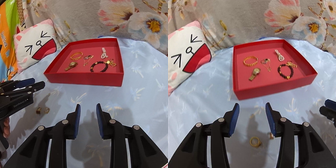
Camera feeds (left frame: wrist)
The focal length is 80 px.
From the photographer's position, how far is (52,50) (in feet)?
1.573

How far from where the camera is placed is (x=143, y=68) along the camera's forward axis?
21.3 cm

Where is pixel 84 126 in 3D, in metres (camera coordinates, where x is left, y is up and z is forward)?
(-0.001, -0.088, 0.148)

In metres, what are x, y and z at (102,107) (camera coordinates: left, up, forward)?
(-0.042, -0.054, 0.172)

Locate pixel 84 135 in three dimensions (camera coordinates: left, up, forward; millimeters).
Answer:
(0, -101, 135)

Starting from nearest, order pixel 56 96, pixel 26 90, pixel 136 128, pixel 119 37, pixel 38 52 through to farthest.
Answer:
pixel 136 128 < pixel 26 90 < pixel 56 96 < pixel 119 37 < pixel 38 52

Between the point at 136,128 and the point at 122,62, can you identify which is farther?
the point at 122,62

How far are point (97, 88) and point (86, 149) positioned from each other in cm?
15.3

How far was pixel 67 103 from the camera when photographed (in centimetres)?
19.9

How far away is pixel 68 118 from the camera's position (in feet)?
0.286

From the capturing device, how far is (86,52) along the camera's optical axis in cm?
35.6

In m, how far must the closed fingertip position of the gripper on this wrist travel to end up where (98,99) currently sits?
0.069

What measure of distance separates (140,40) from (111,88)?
293mm

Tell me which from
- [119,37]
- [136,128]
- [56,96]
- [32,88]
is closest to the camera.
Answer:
[136,128]

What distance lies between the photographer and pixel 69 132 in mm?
66

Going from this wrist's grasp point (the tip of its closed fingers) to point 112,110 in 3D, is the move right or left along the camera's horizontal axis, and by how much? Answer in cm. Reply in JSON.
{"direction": "right", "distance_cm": 5.5}

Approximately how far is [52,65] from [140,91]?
11.96 inches

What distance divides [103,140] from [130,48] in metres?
0.356

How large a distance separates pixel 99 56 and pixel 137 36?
0.721 feet

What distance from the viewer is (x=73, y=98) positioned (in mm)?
208

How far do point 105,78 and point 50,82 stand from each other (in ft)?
0.649

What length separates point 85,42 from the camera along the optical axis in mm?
363

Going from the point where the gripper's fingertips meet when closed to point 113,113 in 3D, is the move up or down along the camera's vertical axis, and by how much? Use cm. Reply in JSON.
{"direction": "down", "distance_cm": 2.3}

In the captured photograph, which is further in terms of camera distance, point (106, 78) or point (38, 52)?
point (38, 52)

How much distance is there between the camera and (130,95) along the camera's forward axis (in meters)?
0.176

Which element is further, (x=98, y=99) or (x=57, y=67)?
(x=57, y=67)

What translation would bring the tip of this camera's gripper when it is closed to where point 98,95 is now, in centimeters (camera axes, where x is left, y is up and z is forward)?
(-2.8, 1.3, 7.3)
